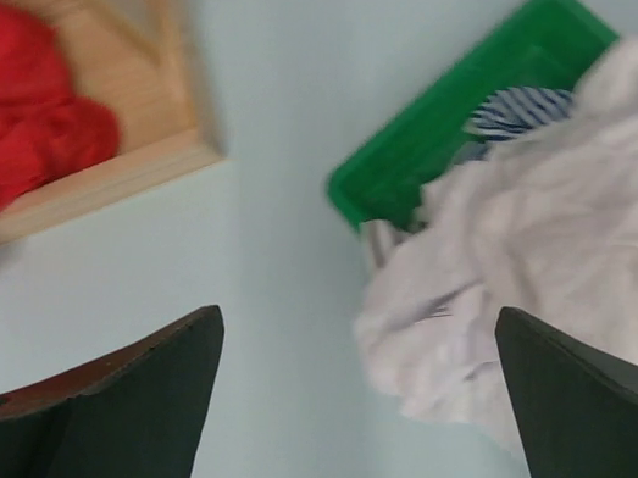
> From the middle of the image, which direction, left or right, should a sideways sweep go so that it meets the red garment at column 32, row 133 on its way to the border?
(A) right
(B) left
B
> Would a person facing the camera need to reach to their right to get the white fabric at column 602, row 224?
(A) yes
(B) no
B
